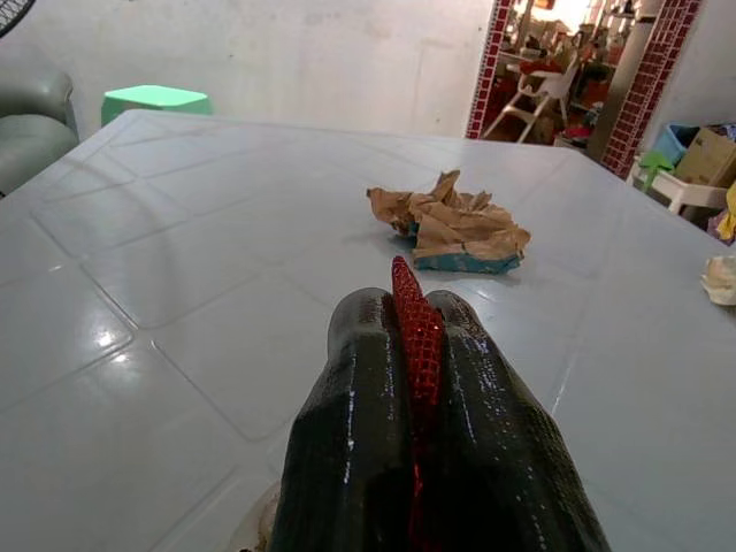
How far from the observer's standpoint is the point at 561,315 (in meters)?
0.360

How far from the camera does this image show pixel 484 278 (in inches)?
15.53

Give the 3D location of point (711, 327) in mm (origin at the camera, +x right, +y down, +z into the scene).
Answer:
(276, 43, 378)

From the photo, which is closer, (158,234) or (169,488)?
(169,488)

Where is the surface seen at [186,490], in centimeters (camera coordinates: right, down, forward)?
(-7.9, 9.2, 19.9)

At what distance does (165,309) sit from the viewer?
0.305m

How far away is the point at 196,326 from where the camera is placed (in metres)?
0.295

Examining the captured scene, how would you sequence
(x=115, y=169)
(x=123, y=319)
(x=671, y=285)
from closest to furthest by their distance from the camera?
(x=123, y=319) → (x=671, y=285) → (x=115, y=169)

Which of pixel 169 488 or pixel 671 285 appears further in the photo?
pixel 671 285

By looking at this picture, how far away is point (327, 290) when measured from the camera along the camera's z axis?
34.9 centimetres

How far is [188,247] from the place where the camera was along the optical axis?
37.7cm

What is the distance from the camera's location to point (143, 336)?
0.280 m

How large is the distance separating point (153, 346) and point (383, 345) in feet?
0.808

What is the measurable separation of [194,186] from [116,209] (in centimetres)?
8.9

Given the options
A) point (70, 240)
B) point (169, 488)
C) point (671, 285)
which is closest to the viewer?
point (169, 488)

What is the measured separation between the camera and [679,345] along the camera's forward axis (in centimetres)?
34.8

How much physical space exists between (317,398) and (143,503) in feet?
0.574

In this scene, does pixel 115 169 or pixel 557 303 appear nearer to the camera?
pixel 557 303

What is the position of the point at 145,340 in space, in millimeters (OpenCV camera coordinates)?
(-134, 39, 276)

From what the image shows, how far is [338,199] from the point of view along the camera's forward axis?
1.670 feet

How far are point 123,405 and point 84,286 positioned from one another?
0.122 meters

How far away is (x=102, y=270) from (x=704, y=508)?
15.25 inches

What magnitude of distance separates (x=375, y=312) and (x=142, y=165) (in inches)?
21.29
